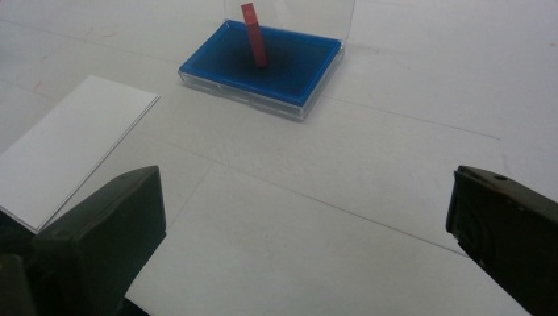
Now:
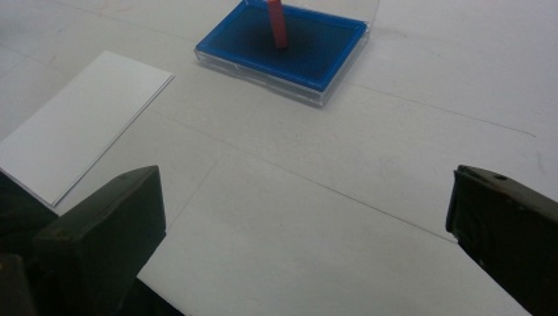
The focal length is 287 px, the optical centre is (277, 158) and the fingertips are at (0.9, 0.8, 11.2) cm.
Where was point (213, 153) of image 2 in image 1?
[199, 169]
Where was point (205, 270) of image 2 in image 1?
[194, 285]
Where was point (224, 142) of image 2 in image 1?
[209, 159]
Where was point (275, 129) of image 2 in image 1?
[258, 144]
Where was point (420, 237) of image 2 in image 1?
[403, 241]
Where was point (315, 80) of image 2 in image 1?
[295, 96]
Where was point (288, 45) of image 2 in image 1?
[268, 64]
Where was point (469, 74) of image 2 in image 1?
[437, 85]
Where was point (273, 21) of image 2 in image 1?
[253, 42]
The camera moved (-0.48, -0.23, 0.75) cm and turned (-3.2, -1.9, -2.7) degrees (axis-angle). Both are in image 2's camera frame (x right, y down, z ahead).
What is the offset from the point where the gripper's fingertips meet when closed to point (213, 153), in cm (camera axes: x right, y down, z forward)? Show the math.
Same point in image 1: (199, 169)
Lens distortion: small
Corrected for the turn = (199, 169) rotated by (3.2, 1.9, 2.7) degrees = (209, 150)
Shift in x = 209 − 213 = -4 px, too small to triangulate
Estimated depth ≈ 21.9 cm
Right of the camera = (x − centre x) × depth / focal length = (213 − 277) × 21.9 / 287 = -4.9 cm
Down from the camera = (y − centre y) × depth / focal length = (153 − 158) × 21.9 / 287 = -0.4 cm
Offset = (right, down, depth) − fingertips = (-4.9, -0.4, 21.9) − (0.9, 0.8, 11.2) = (-5.8, -1.2, 10.7) cm
Is that point where the fingertips would close? no
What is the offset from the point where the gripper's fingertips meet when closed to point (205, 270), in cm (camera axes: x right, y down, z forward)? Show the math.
Same point in image 1: (194, 285)
Lens distortion: small
Corrected for the turn = (194, 285) rotated by (3.2, 1.9, 2.7) degrees = (201, 262)
Shift in y = 262 − 270 = -8 px, too small to triangulate
Estimated depth ≈ 17.5 cm
Right of the camera = (x − centre x) × depth / focal length = (205 − 277) × 17.5 / 287 = -4.4 cm
Down from the camera = (y − centre y) × depth / focal length = (270 − 158) × 17.5 / 287 = 6.8 cm
Offset = (right, down, depth) − fingertips = (-4.4, 6.8, 17.5) − (0.9, 0.8, 11.2) = (-5.3, 6.0, 6.3) cm
Is that point where the fingertips would close? no
